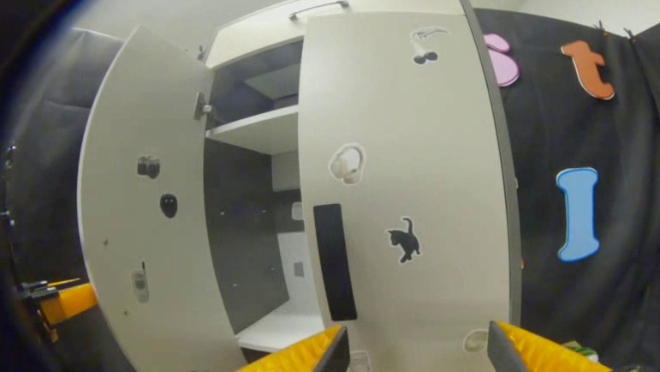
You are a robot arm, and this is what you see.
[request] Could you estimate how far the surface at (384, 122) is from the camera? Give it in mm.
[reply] 369 millimeters
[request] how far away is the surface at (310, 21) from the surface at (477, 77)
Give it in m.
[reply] 0.319 meters
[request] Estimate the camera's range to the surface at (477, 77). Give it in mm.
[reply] 342 millimeters
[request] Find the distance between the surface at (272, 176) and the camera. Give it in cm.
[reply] 78.6 centimeters
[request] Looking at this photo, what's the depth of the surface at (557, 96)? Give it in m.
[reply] 0.583 meters
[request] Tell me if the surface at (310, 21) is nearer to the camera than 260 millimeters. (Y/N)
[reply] N
